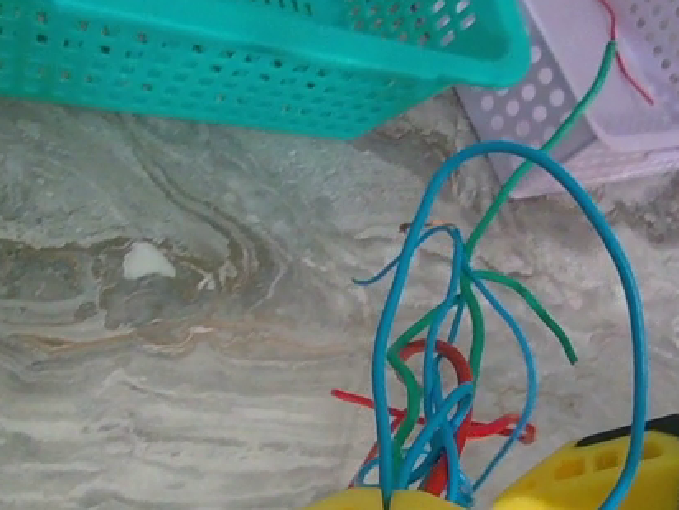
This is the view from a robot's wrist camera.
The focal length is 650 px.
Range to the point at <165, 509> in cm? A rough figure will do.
24

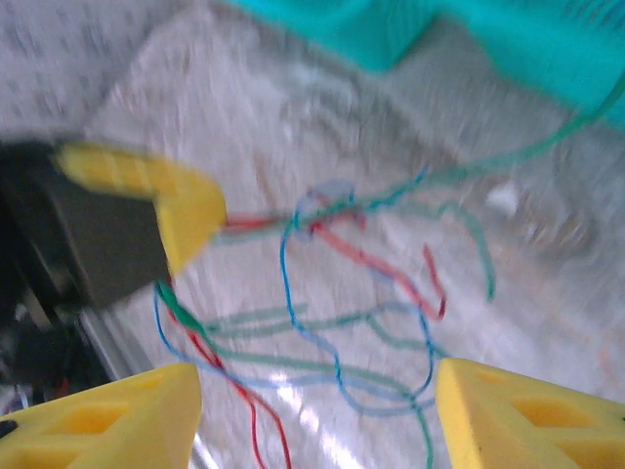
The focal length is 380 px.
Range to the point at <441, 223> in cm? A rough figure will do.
27

